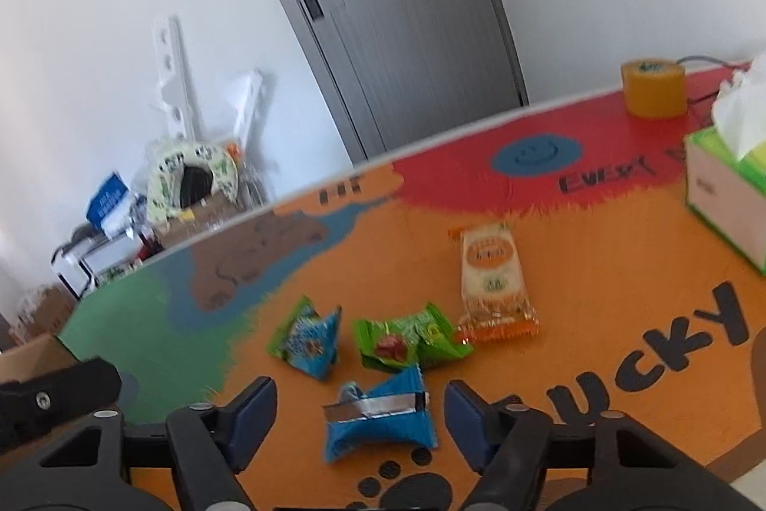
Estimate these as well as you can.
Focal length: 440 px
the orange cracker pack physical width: 38mm
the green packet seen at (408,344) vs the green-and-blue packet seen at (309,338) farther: the green-and-blue packet
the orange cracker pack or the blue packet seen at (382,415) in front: the blue packet
